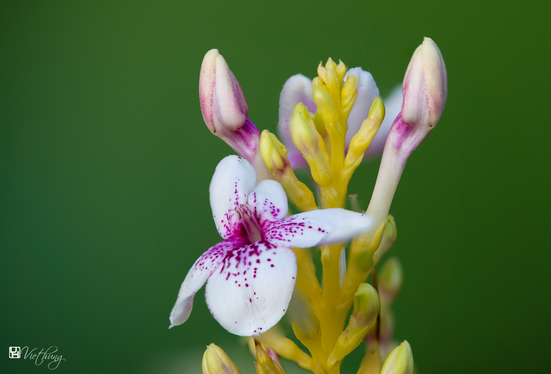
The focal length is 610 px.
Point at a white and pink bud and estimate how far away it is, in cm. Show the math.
Pixel: (409, 125)
Edges: (366, 242), (437, 47)
Size in pixels = √((437 − 366)² + (242 − 47)²) = 208 px
Actual size ≈ 2.7 cm
Depth = focal length × actual size / size in pixels = 610 × 2.7 / 208 = 7.9 cm
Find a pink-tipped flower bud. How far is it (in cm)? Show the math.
Pixel: (229, 110)
Edges: (204, 57), (260, 180)
Size in pixels = √((260 − 204)² + (180 − 57)²) = 135 px
Actual size ≈ 1.8 cm
Depth = focal length × actual size / size in pixels = 610 × 1.8 / 135 = 8.1 cm
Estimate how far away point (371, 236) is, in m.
0.081
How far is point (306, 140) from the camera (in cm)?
7.7
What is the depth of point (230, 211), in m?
0.076
